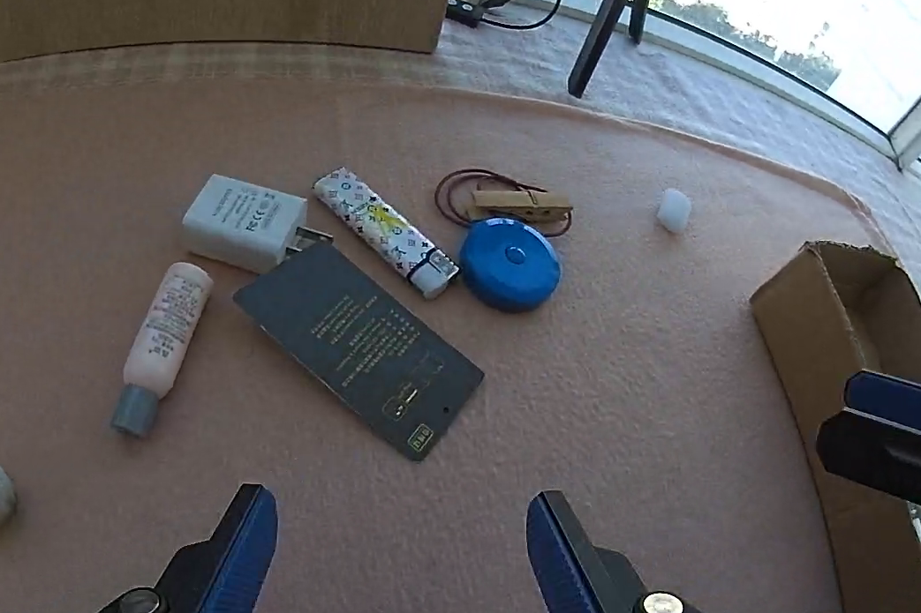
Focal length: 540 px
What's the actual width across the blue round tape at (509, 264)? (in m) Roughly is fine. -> 0.05 m.
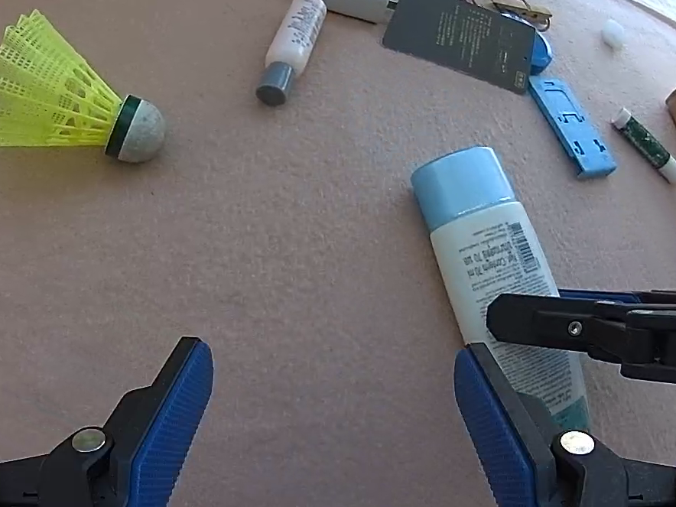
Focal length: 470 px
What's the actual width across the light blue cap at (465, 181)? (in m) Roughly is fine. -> 0.03 m.
